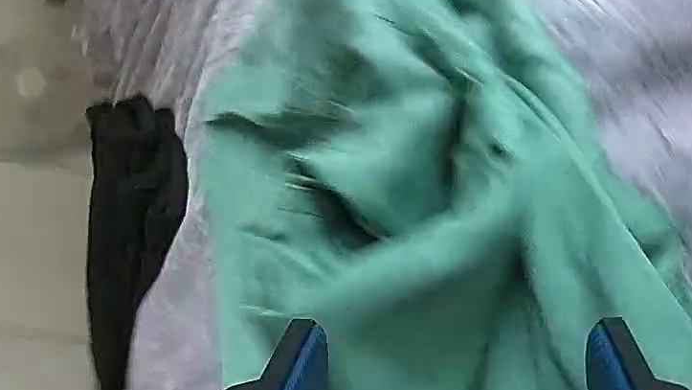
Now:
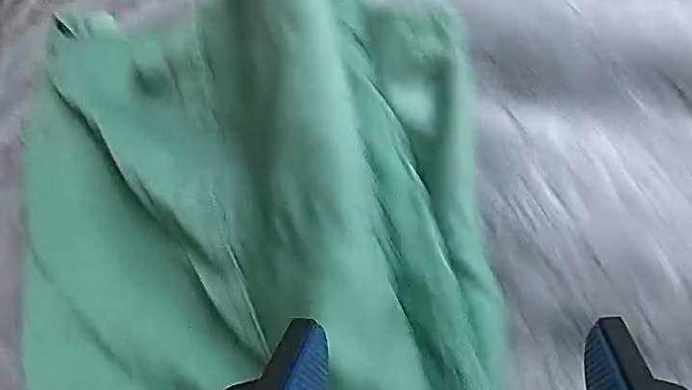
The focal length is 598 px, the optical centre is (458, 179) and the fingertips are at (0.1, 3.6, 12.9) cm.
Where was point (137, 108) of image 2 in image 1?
[280, 110]
